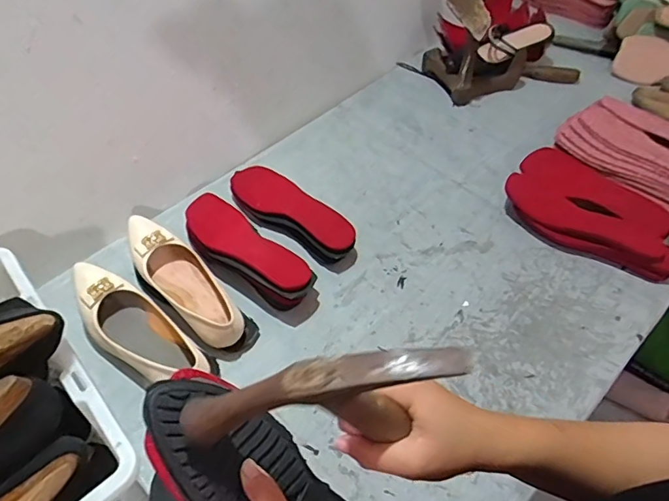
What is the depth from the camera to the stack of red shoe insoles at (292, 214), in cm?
79.3
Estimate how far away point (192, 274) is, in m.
0.668
